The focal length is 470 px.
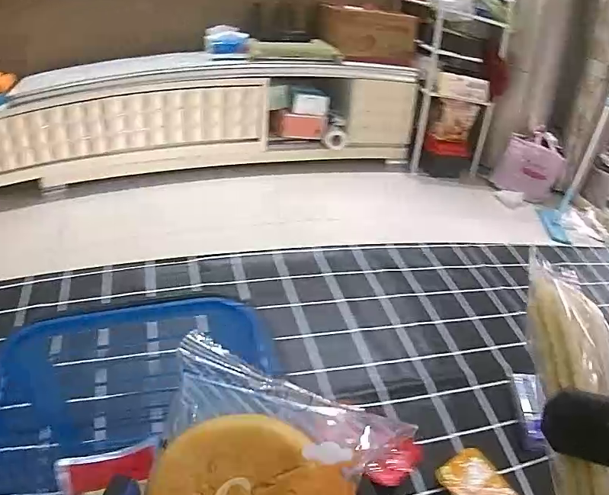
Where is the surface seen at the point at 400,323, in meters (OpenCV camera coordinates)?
(0.105, 0.079, 0.498)

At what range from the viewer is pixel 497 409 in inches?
16.27

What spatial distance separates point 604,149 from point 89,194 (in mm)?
2410

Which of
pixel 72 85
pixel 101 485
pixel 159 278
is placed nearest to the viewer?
pixel 101 485

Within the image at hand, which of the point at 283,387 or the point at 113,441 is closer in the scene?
the point at 283,387

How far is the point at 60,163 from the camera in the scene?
1.499 m

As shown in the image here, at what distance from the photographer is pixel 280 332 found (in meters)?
0.466

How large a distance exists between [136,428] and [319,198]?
1350 mm

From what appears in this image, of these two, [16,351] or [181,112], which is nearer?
[16,351]

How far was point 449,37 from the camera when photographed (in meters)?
1.623

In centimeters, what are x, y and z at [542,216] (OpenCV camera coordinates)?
(99.8, -18.2, 179.7)

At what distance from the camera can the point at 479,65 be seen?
5.609 feet

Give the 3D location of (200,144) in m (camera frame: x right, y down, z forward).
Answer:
(-0.361, -0.384, 1.653)

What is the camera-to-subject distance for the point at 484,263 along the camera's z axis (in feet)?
2.045

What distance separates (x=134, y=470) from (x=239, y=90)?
146.9 centimetres

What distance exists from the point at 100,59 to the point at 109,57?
3.4 centimetres

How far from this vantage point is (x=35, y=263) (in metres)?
1.233

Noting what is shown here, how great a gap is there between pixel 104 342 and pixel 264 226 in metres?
1.174

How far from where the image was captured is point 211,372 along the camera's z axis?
4.99 inches

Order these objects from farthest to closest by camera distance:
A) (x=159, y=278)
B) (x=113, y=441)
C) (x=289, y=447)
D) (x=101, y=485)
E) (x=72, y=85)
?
(x=72, y=85)
(x=159, y=278)
(x=113, y=441)
(x=101, y=485)
(x=289, y=447)

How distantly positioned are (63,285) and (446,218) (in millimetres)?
1410

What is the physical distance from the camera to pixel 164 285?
50.9cm

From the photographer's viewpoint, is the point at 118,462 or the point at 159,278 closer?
the point at 118,462
